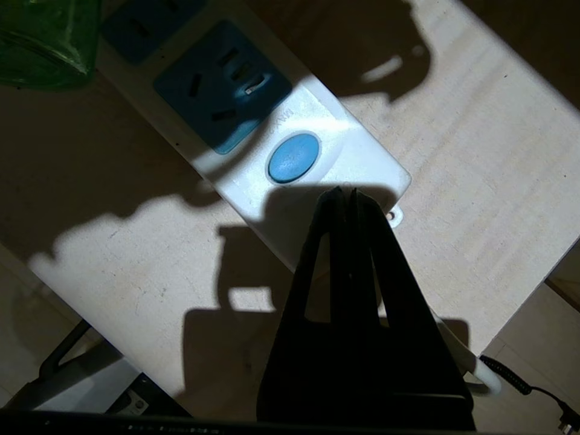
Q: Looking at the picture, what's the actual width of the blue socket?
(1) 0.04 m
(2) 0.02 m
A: (1) 0.04 m
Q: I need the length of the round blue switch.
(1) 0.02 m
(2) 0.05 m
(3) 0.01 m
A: (1) 0.02 m
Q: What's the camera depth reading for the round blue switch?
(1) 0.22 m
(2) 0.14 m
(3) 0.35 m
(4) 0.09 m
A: (2) 0.14 m
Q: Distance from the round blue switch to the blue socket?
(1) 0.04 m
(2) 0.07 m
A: (1) 0.04 m
